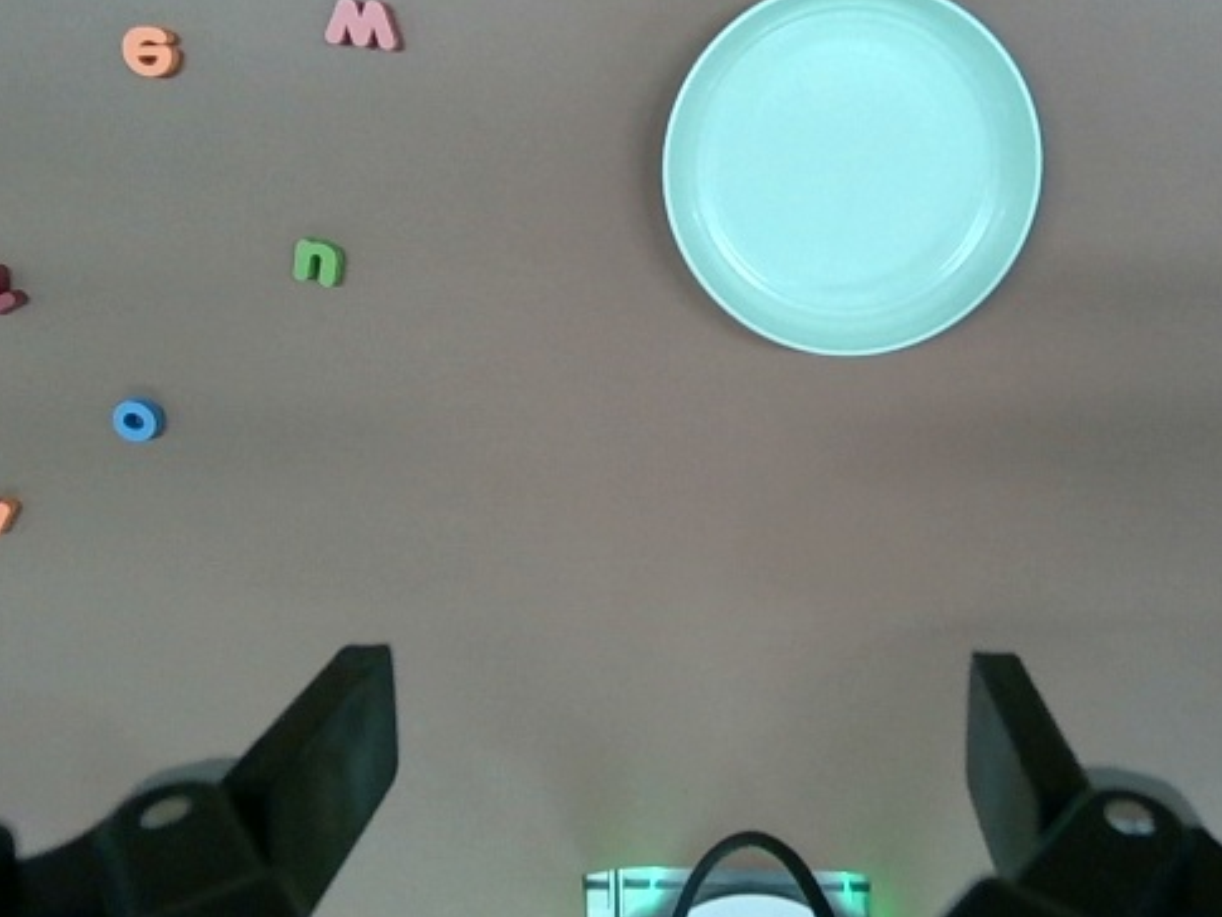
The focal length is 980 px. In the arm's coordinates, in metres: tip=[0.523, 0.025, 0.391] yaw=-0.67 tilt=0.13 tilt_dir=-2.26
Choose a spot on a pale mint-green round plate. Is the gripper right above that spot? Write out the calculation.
Pale mint-green round plate: at (852, 144)
Spot straight below the gripper: (728, 254)
Offset right in the image ≈ 0.068 m
Offset up in the image ≈ 0.059 m
Image right, in the arm's axes = (cos(yaw), sin(yaw)) = (cos(-0.67), sin(-0.67)) = (0.784, -0.621)
Image up, in the arm's axes = (-sin(yaw), cos(yaw)) = (0.621, 0.784)
Move = offset right · image right + offset up · image up = 0.068 · (0.784, -0.621) + 0.059 · (0.621, 0.784) = (0.090, 0.004) m
Target = tip + move = (0.523, 0.025) + (0.090, 0.004) = (0.613, 0.029) m
Distance to move = √(0.090² + 0.004²) = 0.090 m
Lined up (within 0.02 m)? 0.090 ≥ 0.02, so no
